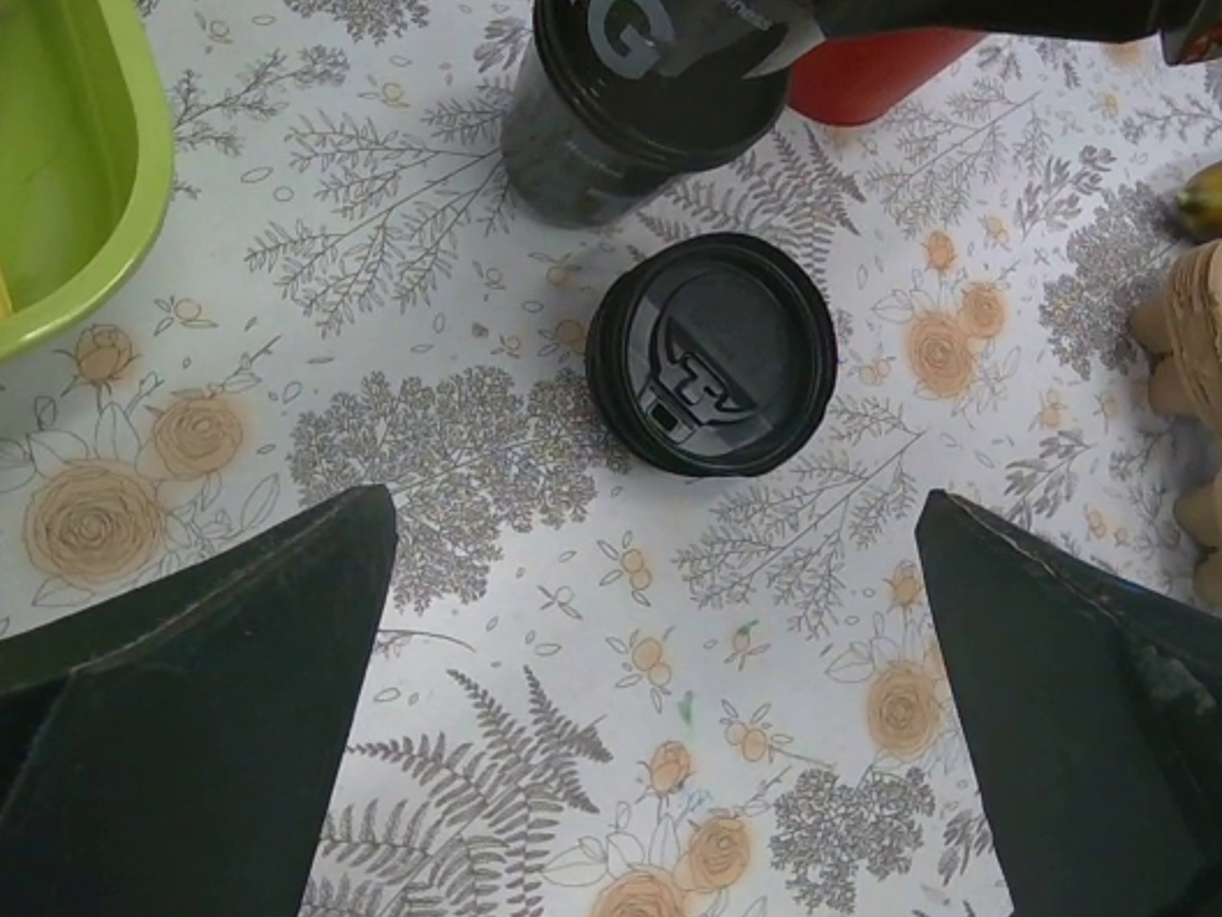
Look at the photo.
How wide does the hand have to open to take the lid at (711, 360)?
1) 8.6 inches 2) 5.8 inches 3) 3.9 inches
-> 3) 3.9 inches
